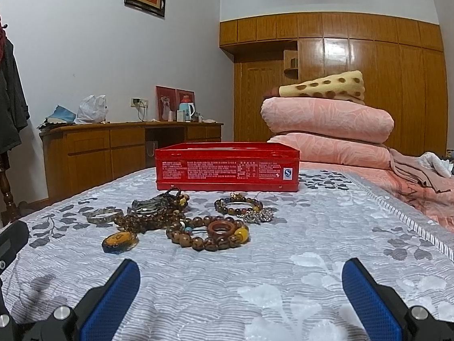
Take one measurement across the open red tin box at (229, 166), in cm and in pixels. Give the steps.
Real size: about 24.2 cm
Edge pixels: (155, 166), (299, 167)
Apparent size = sqrt((299 - 155)^2 + (167 - 166)^2) = 144 px
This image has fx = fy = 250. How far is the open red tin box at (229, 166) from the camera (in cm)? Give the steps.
Depth = focal length * real size / apparent size = 250 * 24.2 / 144 = 42.0 cm
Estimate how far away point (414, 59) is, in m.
2.497
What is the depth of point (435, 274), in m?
0.143
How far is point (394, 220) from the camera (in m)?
0.270
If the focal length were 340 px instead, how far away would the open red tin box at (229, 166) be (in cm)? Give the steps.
Depth = focal length * real size / apparent size = 340 * 24.2 / 144 = 57.1 cm
